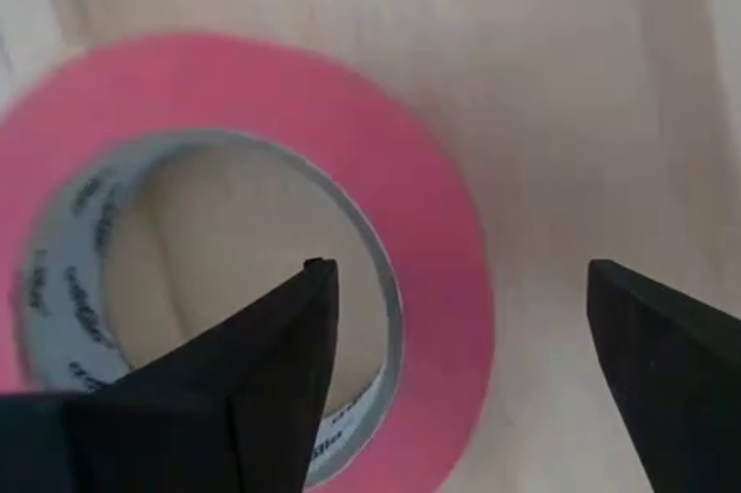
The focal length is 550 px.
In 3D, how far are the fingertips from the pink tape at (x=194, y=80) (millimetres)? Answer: The pink tape at (x=194, y=80) sits 67 mm from the gripper's fingertips.
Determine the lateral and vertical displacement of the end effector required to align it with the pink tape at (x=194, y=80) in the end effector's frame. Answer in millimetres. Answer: The alignment correction needed for the pink tape at (x=194, y=80) in gripper coordinates is 53 mm left and 40 mm up.
